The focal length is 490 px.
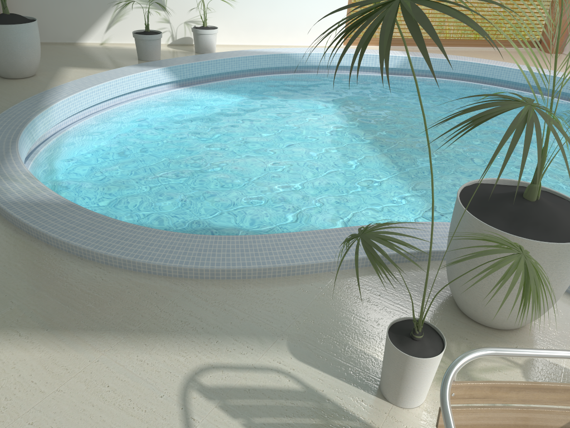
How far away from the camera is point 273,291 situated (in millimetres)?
2803

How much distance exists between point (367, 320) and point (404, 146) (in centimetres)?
331

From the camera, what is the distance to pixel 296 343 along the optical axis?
2.47m

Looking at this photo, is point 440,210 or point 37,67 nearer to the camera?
point 440,210

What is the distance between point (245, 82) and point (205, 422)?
19.8 feet

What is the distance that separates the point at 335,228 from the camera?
327 cm

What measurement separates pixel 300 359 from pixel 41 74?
5.54m

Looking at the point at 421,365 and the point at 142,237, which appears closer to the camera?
the point at 421,365

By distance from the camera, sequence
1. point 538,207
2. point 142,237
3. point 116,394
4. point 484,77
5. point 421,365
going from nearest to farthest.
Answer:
point 421,365, point 116,394, point 538,207, point 142,237, point 484,77

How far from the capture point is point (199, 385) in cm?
220

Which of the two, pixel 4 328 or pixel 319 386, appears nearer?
pixel 319 386

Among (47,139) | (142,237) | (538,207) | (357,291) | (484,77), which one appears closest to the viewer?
(538,207)

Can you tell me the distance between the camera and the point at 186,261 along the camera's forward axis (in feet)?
9.41

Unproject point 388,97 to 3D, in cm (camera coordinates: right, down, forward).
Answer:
(150, -169, 714)

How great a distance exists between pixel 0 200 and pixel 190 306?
1.68 metres

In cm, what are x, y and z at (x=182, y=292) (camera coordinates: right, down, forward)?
(-57, 44, 275)

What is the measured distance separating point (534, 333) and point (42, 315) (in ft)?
8.45

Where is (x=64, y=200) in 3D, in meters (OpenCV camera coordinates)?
(-1.51, -0.09, 3.39)

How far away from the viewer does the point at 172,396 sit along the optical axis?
2.15 m

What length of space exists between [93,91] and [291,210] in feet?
10.0

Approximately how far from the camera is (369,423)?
6.84 ft

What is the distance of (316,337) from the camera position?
8.21 feet

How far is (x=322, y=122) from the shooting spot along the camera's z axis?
6.05 m
